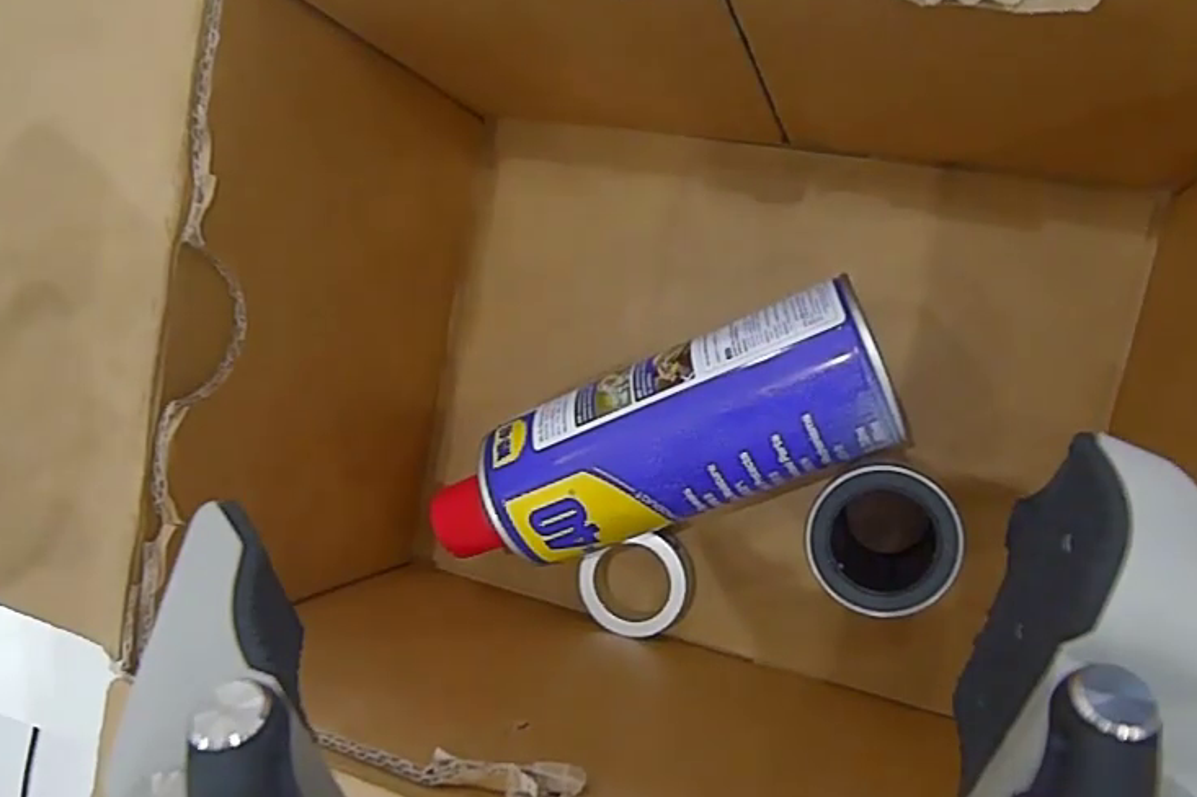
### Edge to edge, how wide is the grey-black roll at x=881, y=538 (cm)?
About 5.2 centimetres.

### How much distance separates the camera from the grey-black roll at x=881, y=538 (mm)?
About 283 millimetres.

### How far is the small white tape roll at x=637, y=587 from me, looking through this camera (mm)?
About 356 millimetres.

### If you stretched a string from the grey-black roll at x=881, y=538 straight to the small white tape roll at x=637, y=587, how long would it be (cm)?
About 12.0 centimetres.

